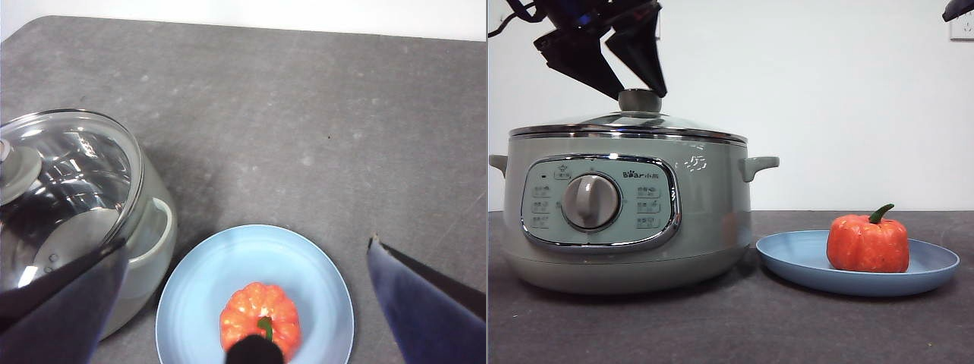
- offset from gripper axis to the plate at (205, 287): left: 5 cm; down: 18 cm
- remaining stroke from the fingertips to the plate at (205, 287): 21 cm
